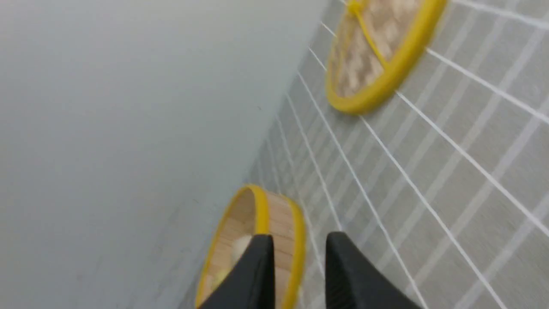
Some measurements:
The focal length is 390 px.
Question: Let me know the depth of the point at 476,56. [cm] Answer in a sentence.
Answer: In this image, the depth of the point at 476,56 is roughly 31.1 centimeters.

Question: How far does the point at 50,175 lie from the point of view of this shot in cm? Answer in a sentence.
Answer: The camera sees the point at 50,175 at a depth of 79.5 centimeters.

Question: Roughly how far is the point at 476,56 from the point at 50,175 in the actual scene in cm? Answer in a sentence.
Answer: The distance from the point at 476,56 to the point at 50,175 is 79.9 centimeters.

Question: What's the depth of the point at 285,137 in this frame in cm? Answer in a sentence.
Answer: From the lens, the point at 285,137 is about 69.7 centimeters away.

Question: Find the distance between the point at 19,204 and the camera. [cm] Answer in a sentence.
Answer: The camera sees the point at 19,204 at a depth of 81.3 centimeters.

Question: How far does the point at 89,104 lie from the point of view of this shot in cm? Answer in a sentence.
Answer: The point at 89,104 sits 74.4 centimeters from the camera.

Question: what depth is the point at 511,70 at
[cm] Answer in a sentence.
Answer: Seen from the camera, the point at 511,70 lies at a depth of 27.5 centimeters.

